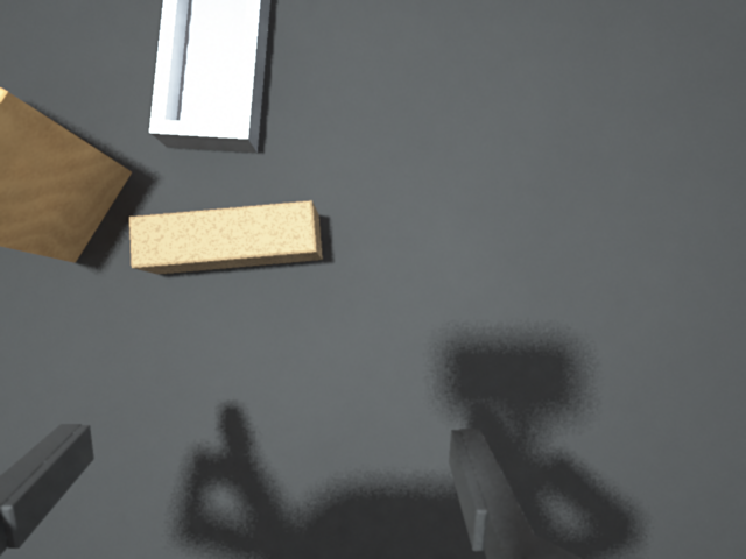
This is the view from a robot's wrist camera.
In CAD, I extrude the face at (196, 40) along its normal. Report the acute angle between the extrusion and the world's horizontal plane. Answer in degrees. 90°
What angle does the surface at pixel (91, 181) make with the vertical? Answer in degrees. 0°
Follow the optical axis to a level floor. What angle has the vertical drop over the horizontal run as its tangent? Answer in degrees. 85°
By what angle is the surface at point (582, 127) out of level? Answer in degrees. 0°
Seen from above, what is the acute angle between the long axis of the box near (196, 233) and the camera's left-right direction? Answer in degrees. 5°
